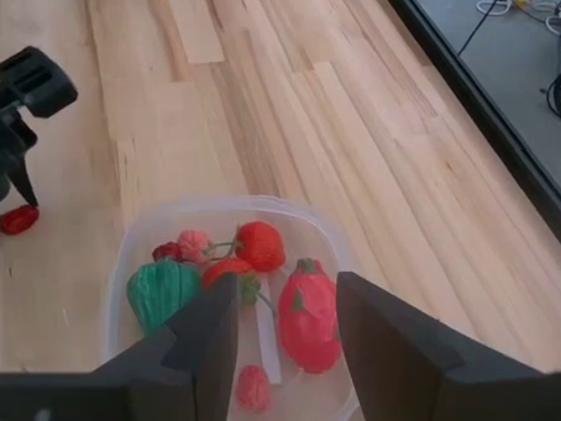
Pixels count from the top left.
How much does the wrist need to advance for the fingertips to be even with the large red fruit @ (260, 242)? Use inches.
Approximately 7.0 in.

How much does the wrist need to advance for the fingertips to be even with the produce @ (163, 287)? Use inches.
Approximately 5.3 in.

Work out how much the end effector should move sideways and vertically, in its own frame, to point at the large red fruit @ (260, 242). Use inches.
Move the gripper 0.3 in left and 2.7 in down.

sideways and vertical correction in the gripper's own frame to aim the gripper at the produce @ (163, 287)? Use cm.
In gripper coordinates, pointing the fingers straight at the produce @ (163, 287) calls for a shift of 7.2 cm left and 8.1 cm down.

